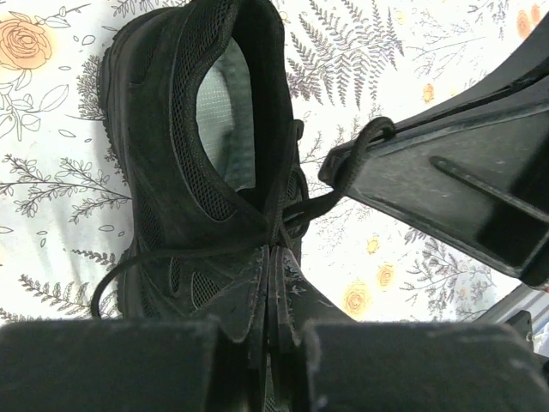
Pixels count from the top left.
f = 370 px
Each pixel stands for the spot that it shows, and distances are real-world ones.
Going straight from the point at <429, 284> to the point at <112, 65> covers 36cm.
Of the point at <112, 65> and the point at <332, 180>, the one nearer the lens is the point at <332, 180>.
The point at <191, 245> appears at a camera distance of 17cm.
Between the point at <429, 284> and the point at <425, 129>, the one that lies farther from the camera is the point at <429, 284>.
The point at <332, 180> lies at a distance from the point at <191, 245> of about 8cm.
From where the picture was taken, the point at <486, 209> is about 14cm away.
